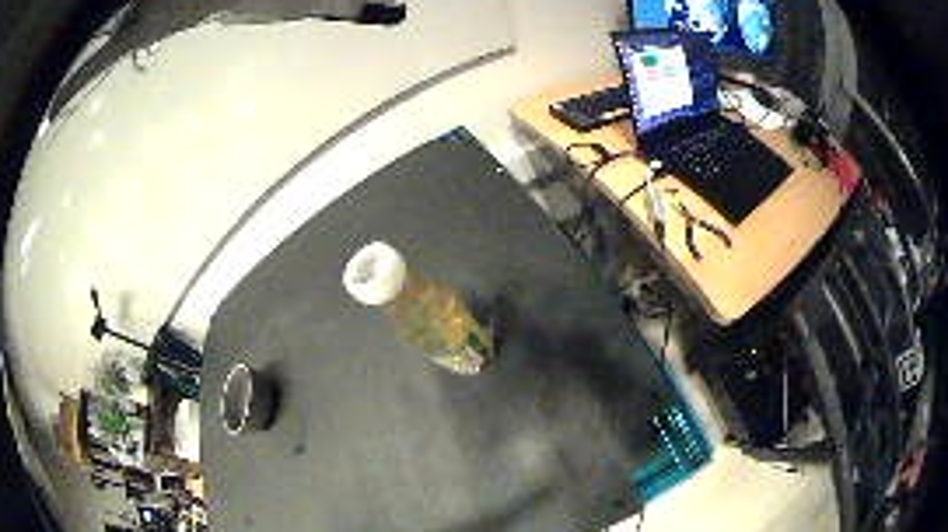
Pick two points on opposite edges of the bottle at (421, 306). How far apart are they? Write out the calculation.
Actual size ≈ 5.0 cm
Opposite edges: (402, 333), (438, 285)
Size in pixels = √((438 - 402)² + (333 - 285)²) = 60 px
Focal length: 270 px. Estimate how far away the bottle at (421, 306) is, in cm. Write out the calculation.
Distance from the camera = focal length · actual size / size in pixels = 270 · 5.0 / 60 = 22.5 cm
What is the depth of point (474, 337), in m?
0.279
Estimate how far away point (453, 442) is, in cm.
32.3
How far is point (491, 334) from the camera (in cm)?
36.3
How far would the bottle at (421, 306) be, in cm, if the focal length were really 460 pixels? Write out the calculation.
Distance from the camera = focal length · actual size / size in pixels = 460 · 5.0 / 60 = 38.3 cm
